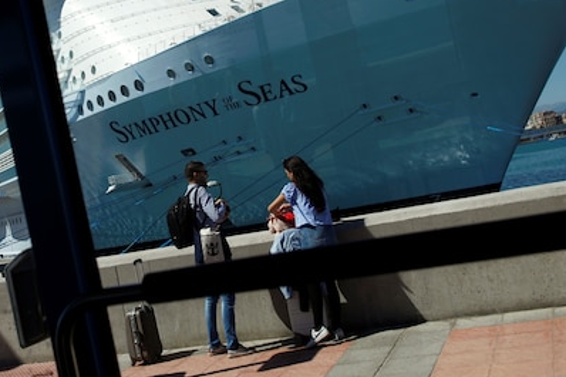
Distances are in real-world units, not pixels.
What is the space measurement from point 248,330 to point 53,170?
2.07 m

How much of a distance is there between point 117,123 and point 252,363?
1378 mm

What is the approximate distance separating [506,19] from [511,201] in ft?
3.44

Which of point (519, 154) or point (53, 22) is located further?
point (519, 154)

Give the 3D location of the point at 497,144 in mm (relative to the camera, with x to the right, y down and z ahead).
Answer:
(1245, -270, 4881)

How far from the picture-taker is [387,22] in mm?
4806

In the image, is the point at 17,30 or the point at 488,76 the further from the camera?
the point at 488,76

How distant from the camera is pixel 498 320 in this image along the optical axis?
4.15m

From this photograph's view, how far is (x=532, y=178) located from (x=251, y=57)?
2014 millimetres

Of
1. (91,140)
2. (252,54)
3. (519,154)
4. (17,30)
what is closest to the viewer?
(17,30)

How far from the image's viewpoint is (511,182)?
4.22 m

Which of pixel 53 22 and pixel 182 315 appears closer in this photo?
pixel 53 22

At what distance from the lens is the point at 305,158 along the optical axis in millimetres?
4869

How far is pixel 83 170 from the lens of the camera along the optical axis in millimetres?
2920

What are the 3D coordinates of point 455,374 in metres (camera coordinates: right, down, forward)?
(0.66, 0.72, 3.31)

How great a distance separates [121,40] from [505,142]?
222 centimetres

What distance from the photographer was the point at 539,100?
360 cm

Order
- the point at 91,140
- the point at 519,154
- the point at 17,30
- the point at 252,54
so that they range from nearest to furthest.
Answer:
the point at 17,30, the point at 91,140, the point at 519,154, the point at 252,54

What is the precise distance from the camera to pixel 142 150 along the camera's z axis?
4.20 m

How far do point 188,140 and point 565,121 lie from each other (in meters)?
2.06

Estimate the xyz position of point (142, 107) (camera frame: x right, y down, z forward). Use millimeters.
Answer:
(-804, -464, 4461)

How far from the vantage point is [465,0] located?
15.4ft

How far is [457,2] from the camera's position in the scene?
4.63 meters
